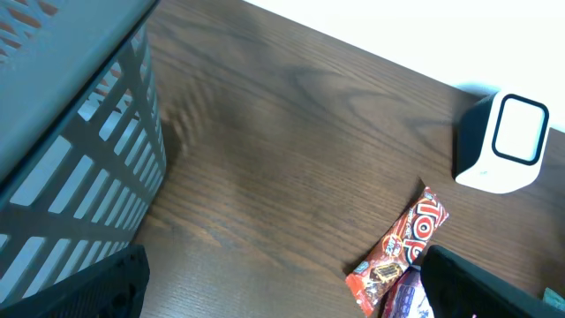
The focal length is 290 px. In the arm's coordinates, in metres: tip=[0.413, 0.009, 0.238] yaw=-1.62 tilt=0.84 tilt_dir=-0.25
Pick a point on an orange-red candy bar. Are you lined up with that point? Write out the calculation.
Orange-red candy bar: pixel (401, 246)
Spot straight below the gripper: (233, 265)
Gap right in the image ≈ 0.198 m
Gap up in the image ≈ 0.024 m
Image right, in the arm's axes = (cos(yaw), sin(yaw)) = (cos(-1.62), sin(-1.62)) = (-0.049, -0.999)
Image up, in the arm's axes = (-sin(yaw), cos(yaw)) = (0.999, -0.049)
Move = gap right * image right + gap up * image up = 0.198 * (-0.049, -0.999) + 0.024 * (0.999, -0.049) = (0.014, -0.199) m
Goal = tip + move = (0.413, 0.009) + (0.014, -0.199) = (0.427, -0.190) m
Distance to move = sqrt(0.014^2 + (-0.199)^2) = 0.199 m
Lined up (within 0.02 m)? 0.199 >= 0.02, so no
